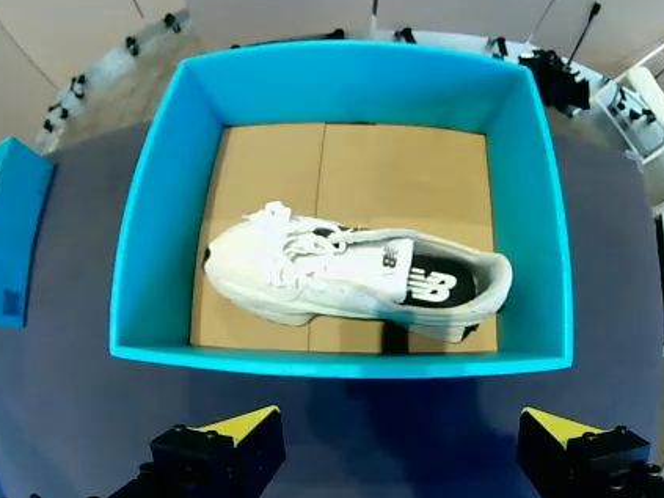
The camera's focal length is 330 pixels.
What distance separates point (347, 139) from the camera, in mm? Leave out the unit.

404

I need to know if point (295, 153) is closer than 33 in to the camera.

Yep

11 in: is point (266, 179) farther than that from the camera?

Yep

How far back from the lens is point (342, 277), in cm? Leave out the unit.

26.2

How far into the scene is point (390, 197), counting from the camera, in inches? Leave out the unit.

14.9

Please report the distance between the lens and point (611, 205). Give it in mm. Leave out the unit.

364

